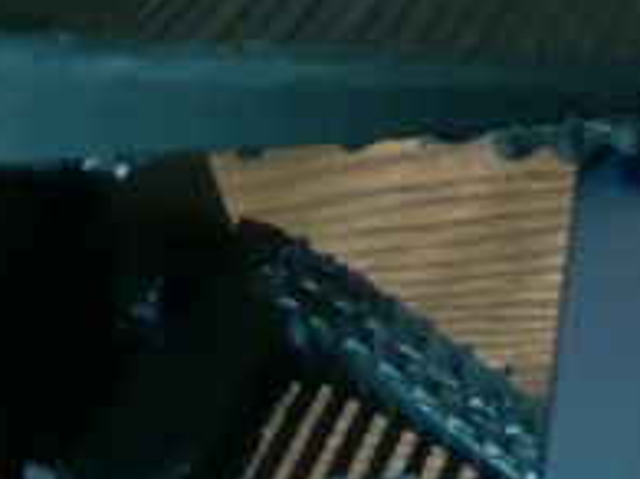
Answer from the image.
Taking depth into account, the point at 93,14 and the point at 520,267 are 24 cm apart.
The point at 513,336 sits 29 cm from the camera.
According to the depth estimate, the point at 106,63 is 6 cm from the camera.
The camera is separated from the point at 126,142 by 7 cm.
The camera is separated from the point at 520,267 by 30 cm.
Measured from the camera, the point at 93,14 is 6 cm away.
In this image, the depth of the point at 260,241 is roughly 17 cm.
